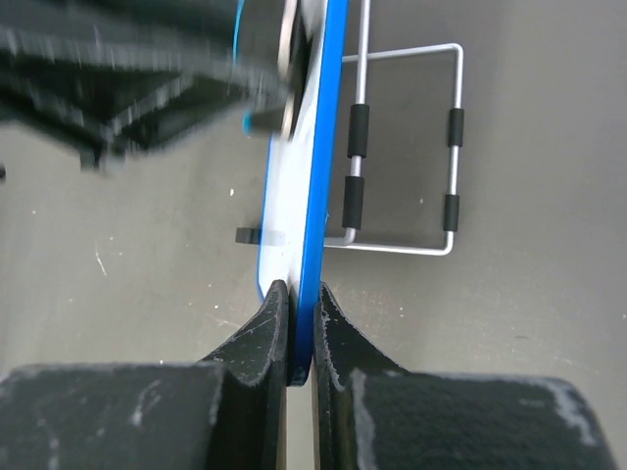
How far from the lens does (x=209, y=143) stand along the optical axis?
0.358 m

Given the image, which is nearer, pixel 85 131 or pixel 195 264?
pixel 85 131

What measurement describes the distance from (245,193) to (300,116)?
7.82 inches

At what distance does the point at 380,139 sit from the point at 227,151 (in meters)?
0.140

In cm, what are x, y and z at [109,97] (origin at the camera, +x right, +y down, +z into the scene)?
(-8.1, -5.6, 15.0)

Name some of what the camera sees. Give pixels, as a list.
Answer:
- wire stand (407, 147)

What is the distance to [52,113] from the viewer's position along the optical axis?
0.482 feet

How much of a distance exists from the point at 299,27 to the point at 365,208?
0.620ft

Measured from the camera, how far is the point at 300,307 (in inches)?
4.54

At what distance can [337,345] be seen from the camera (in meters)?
0.088

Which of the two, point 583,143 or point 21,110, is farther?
point 583,143

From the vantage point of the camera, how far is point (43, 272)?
0.443m

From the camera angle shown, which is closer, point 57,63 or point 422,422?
point 422,422

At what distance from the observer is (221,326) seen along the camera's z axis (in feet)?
1.158

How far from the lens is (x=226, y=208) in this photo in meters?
0.351

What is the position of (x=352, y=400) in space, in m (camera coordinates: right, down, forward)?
(0.003, 0.014, 0.033)

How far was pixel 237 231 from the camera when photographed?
1.128 ft

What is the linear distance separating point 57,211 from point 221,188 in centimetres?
22.4
